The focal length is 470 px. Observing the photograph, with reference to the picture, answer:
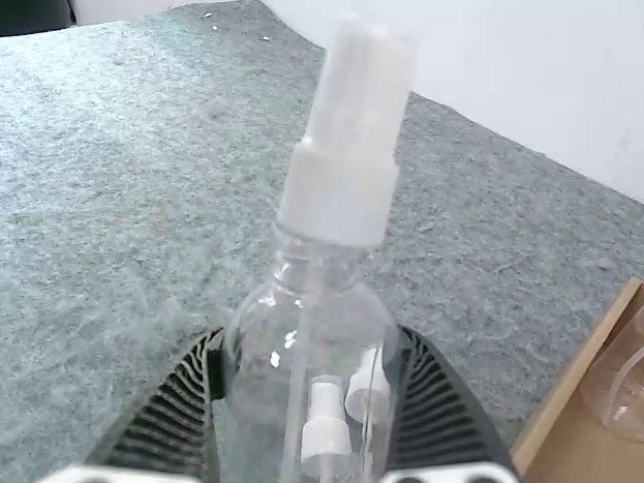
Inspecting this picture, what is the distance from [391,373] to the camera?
4.61 inches

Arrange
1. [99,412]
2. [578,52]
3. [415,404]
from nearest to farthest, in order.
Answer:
[415,404], [99,412], [578,52]

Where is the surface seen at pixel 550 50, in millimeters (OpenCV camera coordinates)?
(203, -170, 421)

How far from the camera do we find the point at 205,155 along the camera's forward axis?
1.199ft

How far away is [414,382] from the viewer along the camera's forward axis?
10.2 centimetres

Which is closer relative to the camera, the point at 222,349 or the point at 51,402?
the point at 222,349

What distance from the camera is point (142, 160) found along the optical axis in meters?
0.35

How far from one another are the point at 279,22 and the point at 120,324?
0.44 meters

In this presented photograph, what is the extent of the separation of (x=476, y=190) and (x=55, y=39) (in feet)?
1.48

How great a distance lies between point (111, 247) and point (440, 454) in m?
0.27

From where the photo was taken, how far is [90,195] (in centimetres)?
32.2

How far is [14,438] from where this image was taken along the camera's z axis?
0.21 m

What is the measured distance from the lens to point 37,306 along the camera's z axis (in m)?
0.26

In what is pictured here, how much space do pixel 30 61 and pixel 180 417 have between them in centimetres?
48.8

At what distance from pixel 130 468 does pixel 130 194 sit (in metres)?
0.28

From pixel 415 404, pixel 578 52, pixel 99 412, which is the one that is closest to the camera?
pixel 415 404

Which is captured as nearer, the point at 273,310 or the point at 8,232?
the point at 273,310

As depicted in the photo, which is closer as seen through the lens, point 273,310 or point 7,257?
point 273,310

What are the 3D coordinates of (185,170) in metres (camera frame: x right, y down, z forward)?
(-0.102, -0.053, 0.351)

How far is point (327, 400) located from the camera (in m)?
0.11

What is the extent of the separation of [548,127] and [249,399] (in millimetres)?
414

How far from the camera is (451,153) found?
421 mm

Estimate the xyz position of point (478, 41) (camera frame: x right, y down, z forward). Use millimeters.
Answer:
(151, -194, 459)
